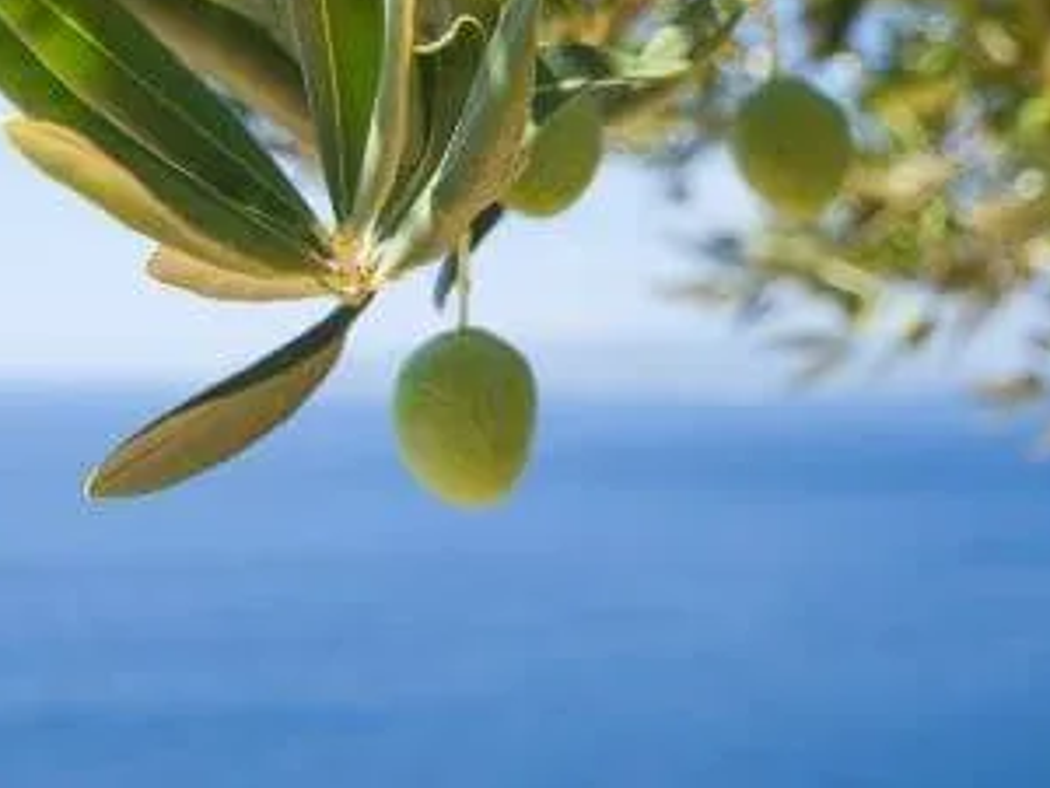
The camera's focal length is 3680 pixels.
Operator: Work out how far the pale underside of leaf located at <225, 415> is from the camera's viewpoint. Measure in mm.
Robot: 379
